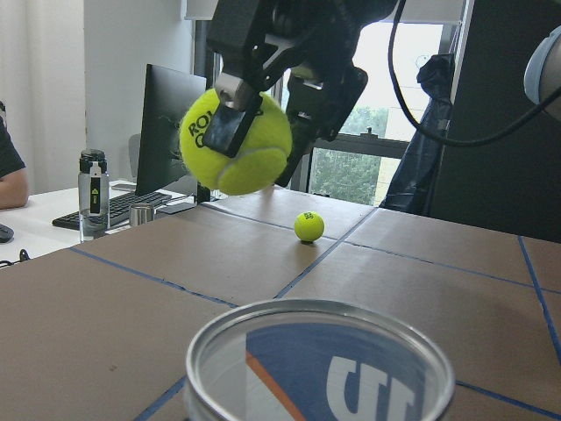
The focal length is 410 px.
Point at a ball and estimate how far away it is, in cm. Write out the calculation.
Position in the image: (308, 224)
Edges: (308, 211), (308, 241)
Size in pixels = 241 - 211 = 30 px
Actual size ≈ 6.5 cm
Distance from the camera = focal length * actual size / size in pixels = 410 * 6.5 / 30 = 88.8 cm
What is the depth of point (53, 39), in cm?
207.7
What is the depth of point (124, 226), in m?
0.986
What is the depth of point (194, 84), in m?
1.226
